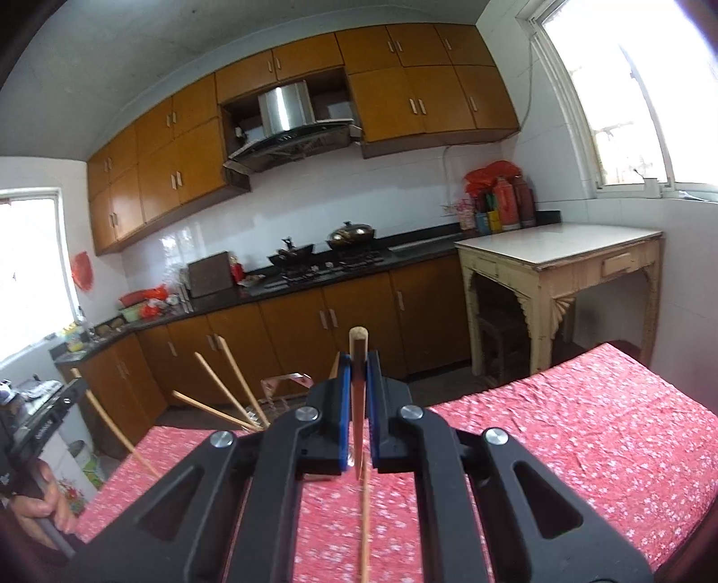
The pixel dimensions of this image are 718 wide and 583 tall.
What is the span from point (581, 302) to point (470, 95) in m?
1.476

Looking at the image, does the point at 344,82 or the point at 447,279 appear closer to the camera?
the point at 447,279

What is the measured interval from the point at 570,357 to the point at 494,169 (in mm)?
1333

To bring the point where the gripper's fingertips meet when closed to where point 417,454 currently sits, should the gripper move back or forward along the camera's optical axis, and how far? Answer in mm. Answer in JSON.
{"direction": "back", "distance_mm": 64}

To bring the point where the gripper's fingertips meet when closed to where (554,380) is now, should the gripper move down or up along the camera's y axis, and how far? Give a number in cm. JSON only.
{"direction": "down", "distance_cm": 13.8}

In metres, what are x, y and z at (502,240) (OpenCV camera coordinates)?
(0.641, -0.234, 1.094)

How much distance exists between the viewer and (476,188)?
1685 millimetres

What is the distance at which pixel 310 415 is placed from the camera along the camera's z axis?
76 millimetres

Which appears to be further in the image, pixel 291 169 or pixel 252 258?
pixel 252 258

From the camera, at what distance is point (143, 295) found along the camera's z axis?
1.792 meters

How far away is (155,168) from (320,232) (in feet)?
4.461

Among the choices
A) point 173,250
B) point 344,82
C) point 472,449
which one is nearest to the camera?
point 472,449

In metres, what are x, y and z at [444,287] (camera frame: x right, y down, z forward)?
(0.458, -0.027, 1.425)

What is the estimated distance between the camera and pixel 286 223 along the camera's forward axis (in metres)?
1.883

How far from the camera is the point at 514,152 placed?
1581 millimetres

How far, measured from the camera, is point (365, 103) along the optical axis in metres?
1.363

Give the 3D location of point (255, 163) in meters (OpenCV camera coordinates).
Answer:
(-0.665, -0.838, 1.556)

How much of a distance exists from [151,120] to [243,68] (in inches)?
32.31

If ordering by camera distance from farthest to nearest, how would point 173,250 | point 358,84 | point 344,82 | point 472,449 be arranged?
point 173,250 → point 344,82 → point 358,84 → point 472,449

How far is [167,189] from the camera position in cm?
147.2

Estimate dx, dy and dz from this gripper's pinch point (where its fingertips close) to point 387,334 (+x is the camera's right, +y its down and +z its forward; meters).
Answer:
(0.159, 0.193, 1.363)

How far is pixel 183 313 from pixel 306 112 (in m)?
1.494

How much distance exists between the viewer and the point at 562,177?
3.840 feet

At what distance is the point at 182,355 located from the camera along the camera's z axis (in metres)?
1.533

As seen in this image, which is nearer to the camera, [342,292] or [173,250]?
[342,292]

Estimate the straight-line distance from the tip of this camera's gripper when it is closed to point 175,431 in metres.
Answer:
0.665

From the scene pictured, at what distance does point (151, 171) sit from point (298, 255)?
1.325 metres
